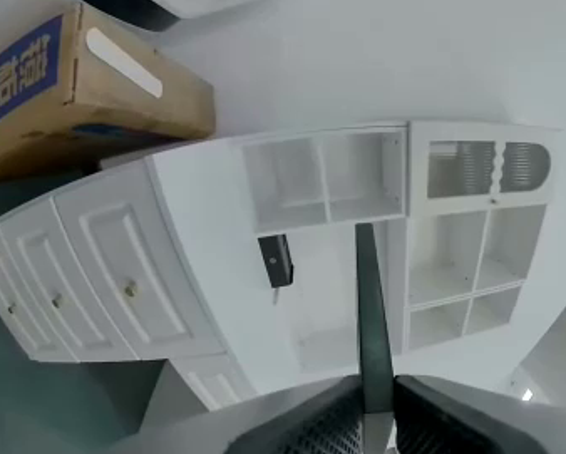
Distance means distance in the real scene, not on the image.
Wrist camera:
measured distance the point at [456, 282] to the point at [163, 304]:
1059mm
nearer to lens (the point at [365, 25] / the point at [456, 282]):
the point at [365, 25]
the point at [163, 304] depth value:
483mm
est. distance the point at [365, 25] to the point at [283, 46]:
295mm
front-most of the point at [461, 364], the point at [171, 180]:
the point at [171, 180]
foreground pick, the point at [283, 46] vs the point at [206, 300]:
the point at [206, 300]
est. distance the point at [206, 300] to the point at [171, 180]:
213mm
